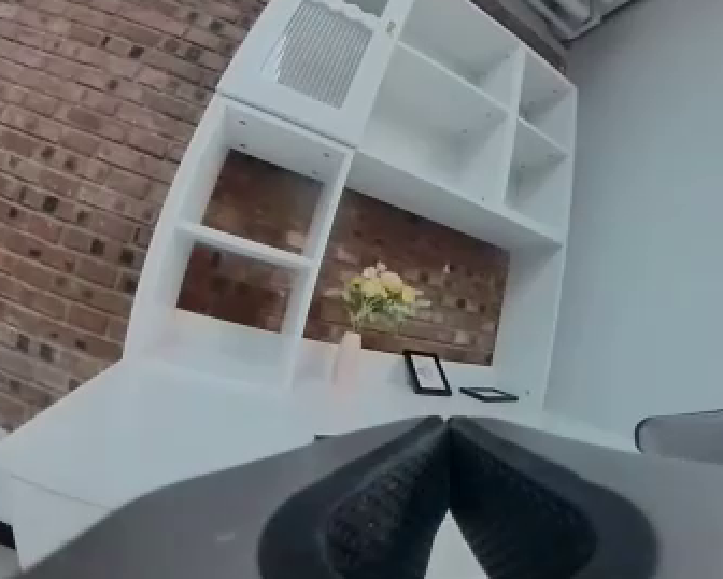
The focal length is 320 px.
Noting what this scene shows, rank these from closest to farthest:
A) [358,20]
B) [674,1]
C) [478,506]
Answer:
[478,506], [358,20], [674,1]

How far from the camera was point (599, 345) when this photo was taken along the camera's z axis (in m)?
0.941

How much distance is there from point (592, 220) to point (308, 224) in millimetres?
1074

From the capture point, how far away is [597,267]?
1.002 meters

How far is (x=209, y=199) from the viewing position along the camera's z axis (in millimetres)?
831

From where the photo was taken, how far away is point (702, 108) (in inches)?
24.68

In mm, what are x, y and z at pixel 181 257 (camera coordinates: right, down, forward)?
(-381, -61, 677)

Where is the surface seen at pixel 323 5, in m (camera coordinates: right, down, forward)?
(-0.121, -0.626, 0.587)

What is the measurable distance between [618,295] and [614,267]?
11.1 cm

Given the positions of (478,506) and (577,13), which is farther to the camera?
(577,13)

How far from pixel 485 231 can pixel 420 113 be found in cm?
42.7

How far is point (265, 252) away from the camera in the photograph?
59.3 cm

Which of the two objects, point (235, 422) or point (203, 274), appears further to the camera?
point (203, 274)

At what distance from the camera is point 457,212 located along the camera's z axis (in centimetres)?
83.2

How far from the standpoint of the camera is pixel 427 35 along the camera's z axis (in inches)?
34.17

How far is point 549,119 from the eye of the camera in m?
0.965

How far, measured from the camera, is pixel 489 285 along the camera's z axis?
1138mm

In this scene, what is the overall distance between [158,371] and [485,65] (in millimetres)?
1248

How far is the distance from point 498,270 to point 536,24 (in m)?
1.428

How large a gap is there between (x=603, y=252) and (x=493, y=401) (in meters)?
0.711

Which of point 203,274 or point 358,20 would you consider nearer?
point 358,20

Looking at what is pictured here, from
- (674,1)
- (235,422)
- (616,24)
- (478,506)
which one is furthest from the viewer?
(616,24)

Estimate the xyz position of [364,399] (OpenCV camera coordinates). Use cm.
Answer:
(0.2, 23.4, 69.4)
